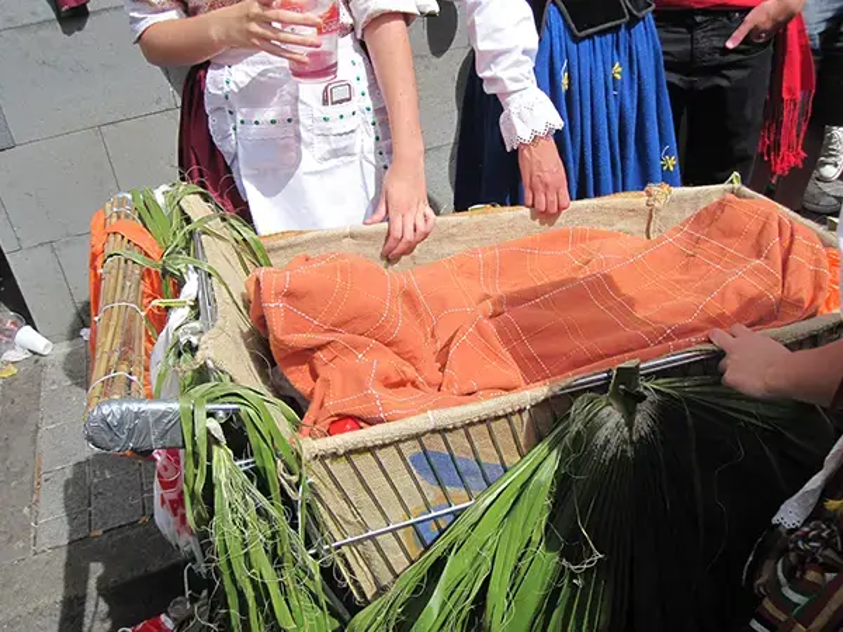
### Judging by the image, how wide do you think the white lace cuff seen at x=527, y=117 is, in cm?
approx. 10 cm

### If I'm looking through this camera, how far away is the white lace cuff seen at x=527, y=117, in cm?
approx. 224 cm

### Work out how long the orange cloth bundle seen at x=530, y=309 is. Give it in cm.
approx. 87 cm

